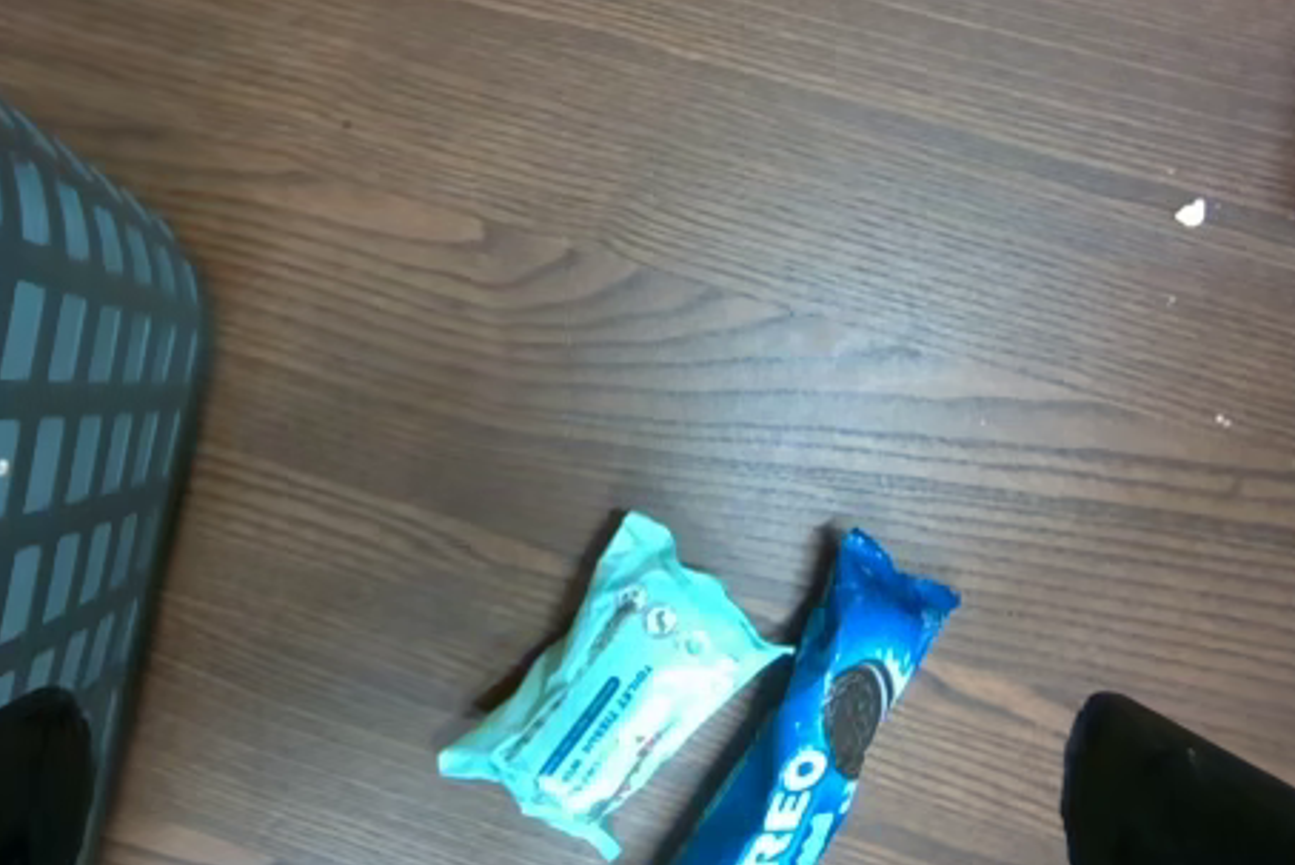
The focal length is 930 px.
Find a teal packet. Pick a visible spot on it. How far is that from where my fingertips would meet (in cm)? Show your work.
Where the fingertips would meet: at (558, 745), depth ~ 9.5 cm
Teal packet: at (660, 652), depth ~ 35.7 cm
Ahead = object depth - fingertip depth = 35.7 - 9.5 = 26.2 cm
Right of the fingertips ~ 3.7 cm
Down from the fingertips ~ 5.7 cm
Total distance = sqrt(ahead**2 + right**2 + down**2) = sqrt(26.2**2 + 3.7**2 + 5.7**2) = 27.1 cm
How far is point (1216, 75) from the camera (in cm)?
37.9
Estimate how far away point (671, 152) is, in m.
0.388
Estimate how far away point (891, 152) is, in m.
0.384
